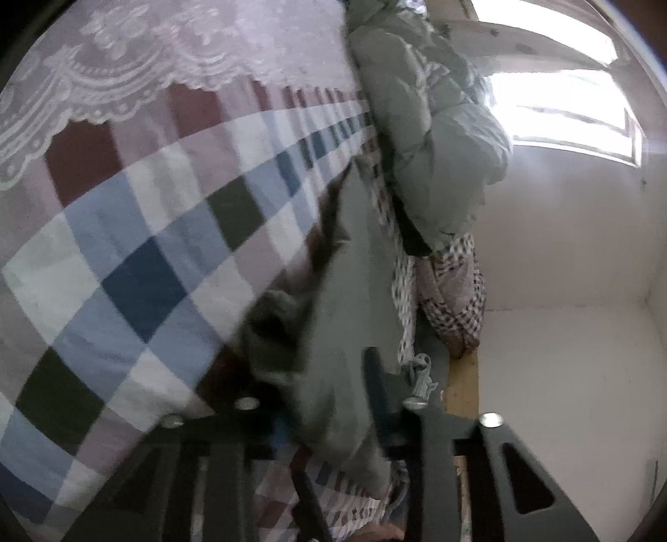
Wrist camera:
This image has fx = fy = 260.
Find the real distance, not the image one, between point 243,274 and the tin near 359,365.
I can't spot any tin.
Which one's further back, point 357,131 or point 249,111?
Point 357,131 is further away.
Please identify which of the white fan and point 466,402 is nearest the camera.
I can't see the white fan here.
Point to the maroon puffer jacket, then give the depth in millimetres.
I don't see a maroon puffer jacket.
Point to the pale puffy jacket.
430,138
